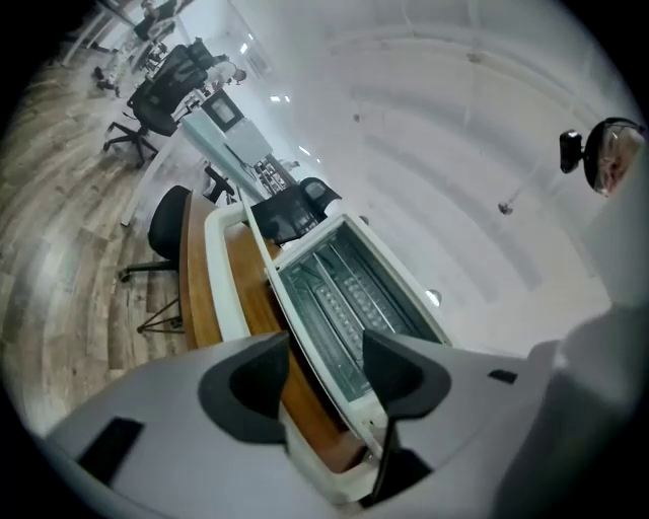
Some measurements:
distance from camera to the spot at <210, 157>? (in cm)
60.7
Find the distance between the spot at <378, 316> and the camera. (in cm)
28.3
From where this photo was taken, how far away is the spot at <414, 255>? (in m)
5.421
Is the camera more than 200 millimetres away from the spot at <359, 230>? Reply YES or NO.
YES.
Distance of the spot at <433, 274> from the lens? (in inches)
191.2
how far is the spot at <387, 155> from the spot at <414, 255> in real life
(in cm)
375.5
